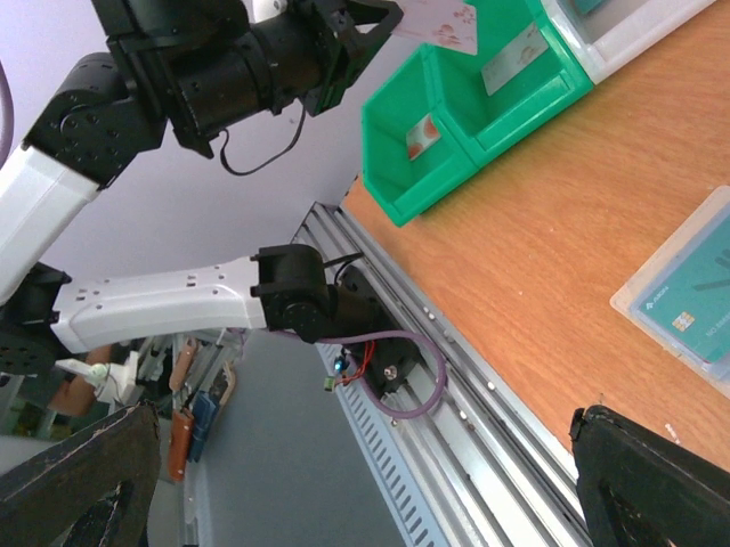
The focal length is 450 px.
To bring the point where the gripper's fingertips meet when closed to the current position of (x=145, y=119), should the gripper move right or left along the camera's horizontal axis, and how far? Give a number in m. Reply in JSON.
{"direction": "left", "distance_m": 0.141}

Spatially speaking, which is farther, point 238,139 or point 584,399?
point 238,139

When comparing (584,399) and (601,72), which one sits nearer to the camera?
(584,399)

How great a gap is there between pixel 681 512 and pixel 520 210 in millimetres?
386

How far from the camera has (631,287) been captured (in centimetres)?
31.0

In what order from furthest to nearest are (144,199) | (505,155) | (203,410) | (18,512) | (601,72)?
(203,410) > (144,199) > (505,155) > (601,72) > (18,512)

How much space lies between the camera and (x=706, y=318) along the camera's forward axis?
0.27 m

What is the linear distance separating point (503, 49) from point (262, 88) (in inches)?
13.18

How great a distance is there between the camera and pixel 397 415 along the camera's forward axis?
44.0cm

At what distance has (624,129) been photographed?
1.194 ft

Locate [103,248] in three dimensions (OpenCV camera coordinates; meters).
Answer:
(-0.405, -0.033, 0.697)

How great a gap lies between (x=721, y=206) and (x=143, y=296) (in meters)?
0.47

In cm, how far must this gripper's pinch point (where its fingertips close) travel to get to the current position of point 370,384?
40.4

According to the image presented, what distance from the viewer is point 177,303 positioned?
0.43 meters

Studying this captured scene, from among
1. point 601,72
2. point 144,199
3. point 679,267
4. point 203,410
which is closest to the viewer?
point 679,267

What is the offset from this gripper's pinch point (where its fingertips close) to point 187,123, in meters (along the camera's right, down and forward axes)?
(-0.119, -0.134, 0.209)

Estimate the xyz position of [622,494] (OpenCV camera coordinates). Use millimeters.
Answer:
(45, 38, 76)

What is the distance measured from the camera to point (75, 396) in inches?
49.67

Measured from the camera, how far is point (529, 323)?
374 millimetres

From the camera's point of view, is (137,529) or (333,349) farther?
(333,349)

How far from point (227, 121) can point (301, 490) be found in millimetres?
428

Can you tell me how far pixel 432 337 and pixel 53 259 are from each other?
593 mm

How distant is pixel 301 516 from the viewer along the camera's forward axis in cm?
51.4

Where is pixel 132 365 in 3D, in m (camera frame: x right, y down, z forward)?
(-0.672, 0.279, 1.308)

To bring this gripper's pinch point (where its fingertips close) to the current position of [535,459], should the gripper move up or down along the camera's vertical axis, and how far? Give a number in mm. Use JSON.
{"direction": "down", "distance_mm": 108}

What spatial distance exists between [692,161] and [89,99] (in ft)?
1.33

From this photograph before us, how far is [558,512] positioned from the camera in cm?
30.6
